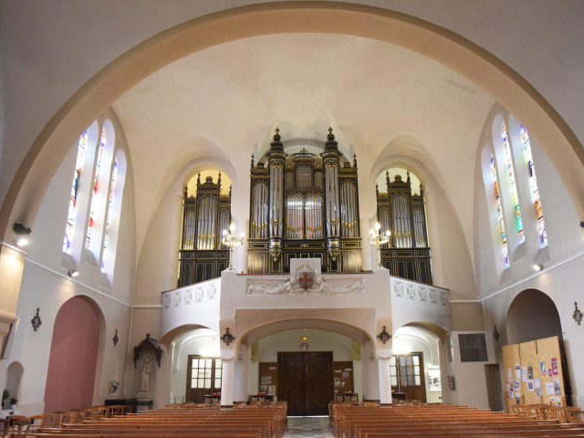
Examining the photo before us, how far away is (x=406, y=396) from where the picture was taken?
2009 centimetres

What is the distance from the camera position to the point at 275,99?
17.5 meters

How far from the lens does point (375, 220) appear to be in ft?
61.3

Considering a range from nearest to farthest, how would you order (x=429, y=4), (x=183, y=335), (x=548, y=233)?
(x=429, y=4)
(x=548, y=233)
(x=183, y=335)

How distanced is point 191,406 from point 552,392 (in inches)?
394

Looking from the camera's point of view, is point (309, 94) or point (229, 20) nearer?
point (229, 20)

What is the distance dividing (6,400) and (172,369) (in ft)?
28.0

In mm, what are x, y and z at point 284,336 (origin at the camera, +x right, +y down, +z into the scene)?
(-324, 4984, 20906)

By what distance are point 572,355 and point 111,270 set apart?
1352 cm

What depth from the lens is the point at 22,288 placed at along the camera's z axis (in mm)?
11186

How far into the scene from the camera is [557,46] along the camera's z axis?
30.6 feet

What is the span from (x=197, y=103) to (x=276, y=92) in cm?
274

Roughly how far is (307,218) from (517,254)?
7.32 metres

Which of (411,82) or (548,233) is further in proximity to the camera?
(411,82)

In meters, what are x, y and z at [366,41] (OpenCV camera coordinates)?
(2.19, -5.23, 14.42)

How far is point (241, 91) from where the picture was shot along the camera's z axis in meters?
16.7

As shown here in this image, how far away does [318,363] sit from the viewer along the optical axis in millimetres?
20697

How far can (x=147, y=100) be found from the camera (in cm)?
1592

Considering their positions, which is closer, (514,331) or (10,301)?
(10,301)

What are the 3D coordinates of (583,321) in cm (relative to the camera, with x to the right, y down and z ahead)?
(677, 238, 1124)

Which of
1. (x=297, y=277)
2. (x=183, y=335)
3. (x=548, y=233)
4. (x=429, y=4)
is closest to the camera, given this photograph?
(x=429, y=4)

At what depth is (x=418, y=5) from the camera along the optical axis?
30.8 ft

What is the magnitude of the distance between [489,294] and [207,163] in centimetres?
1156
